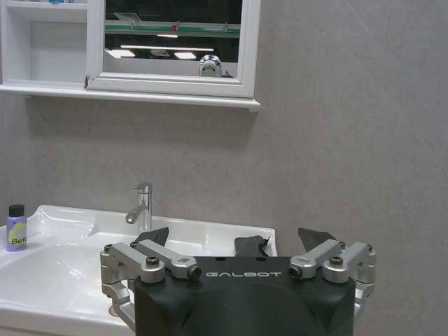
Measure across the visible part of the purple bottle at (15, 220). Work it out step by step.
True span ≈ 12.4 cm
Edge pixels: (15, 204), (16, 250)
Span in the image = √((16 - 15)² + (250 - 204)²) = 46 px
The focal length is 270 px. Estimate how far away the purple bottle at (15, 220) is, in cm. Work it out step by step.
Distance = focal length · true span / span in the image = 270 · 12.4 / 46 = 72.8 cm
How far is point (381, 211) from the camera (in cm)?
82.3
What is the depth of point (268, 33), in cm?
80.5
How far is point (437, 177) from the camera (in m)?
0.789
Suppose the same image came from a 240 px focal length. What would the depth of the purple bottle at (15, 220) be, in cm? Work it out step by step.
Distance = focal length · true span / span in the image = 240 · 12.4 / 46 = 64.7 cm
